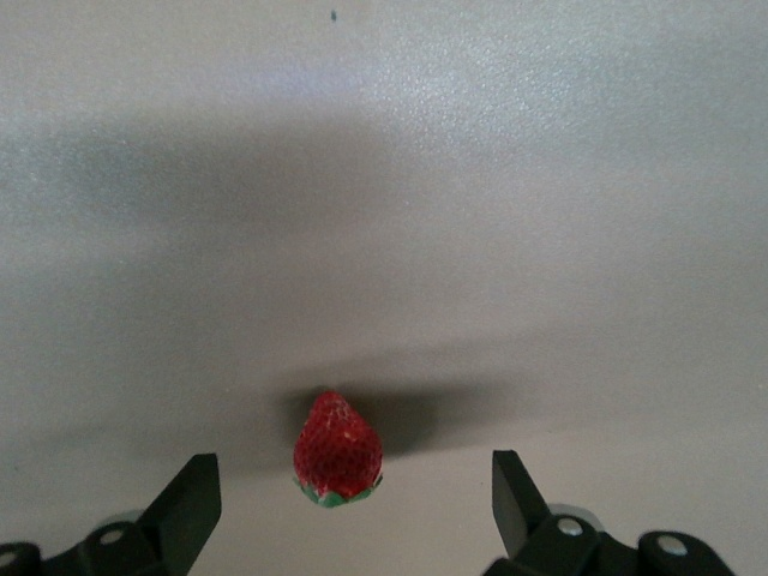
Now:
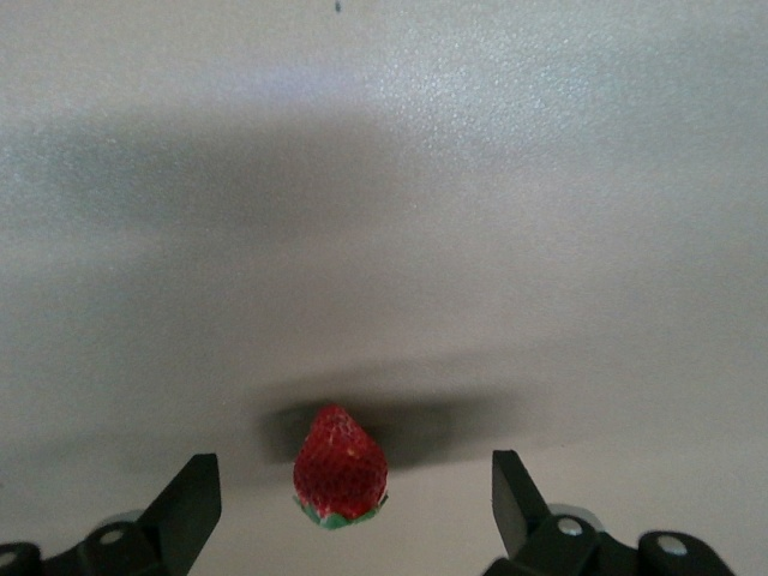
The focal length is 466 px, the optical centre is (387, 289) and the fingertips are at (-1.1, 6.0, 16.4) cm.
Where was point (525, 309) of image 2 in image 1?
[512, 300]
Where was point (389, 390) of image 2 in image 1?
[384, 378]
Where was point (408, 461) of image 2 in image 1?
[403, 445]
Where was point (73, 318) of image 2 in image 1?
[85, 309]
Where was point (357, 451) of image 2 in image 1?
[353, 434]
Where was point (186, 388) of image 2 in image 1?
[192, 375]
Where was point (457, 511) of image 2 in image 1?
[451, 494]
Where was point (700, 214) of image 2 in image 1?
[677, 209]
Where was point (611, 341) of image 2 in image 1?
[595, 331]
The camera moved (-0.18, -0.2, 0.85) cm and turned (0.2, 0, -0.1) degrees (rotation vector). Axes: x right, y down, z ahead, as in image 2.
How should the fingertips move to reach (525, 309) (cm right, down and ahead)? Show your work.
In image 1: (512, 300)
Lens distortion: small
Without the rotation = (512, 300) rotated by (-0.2, 0, 0.1) degrees = (512, 302)
Parallax in x = 512 - 525 = -13 px
Pixels from centre = 512 - 387 = 125 px
Depth = (focal length * move right - pixels from centre * move ahead) / parallax = (466 * (-0.18) - 125 * 0.85) / (-13) = (-83.88 - 106.25) / (-13) = -190.13 / (-13) = 14.6 cm
Right of the camera = (x - centre x) * depth / focal length = (525 - 387) * 14.6 / 466 = 4.3 cm
Down from the camera = (y - centre y) * depth / focal length = (309 - 289) * 14.6 / 466 = 0.6 cm
Offset = (right, down, depth) - fingertips = (4.3, 0.6, 14.6) - (-1.1, 6.0, 16.4) = (5.4, -5.4, -1.8) cm
Is that point where the fingertips would close? no
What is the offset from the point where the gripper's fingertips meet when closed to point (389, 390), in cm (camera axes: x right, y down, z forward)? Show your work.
In image 1: (384, 378)
Lens distortion: small
Without the rotation = (384, 378) rotated by (-0.2, 0, 0.1) degrees = (384, 380)
Parallax in y = 380 - 390 = -10 px
Pixels from centre = 380 - 289 = 91 px
Depth = (focal length * move down - pixels from centre * move ahead) / parallax = (466 * (-0.2) - 91 * 0.85) / (-10) = (-93.2 - 77.35) / (-10) = -170.55 / (-10) = 17.1 cm
Right of the camera = (x - centre x) * depth / focal length = (389 - 387) * 17.1 / 466 = 0.1 cm
Down from the camera = (y - centre y) * depth / focal length = (390 - 289) * 17.1 / 466 = 3.7 cm
Offset = (right, down, depth) - fingertips = (0.1, 3.7, 17.1) - (-1.1, 6.0, 16.4) = (1.2, -2.3, 0.7) cm
Is that point where the fingertips would close? no
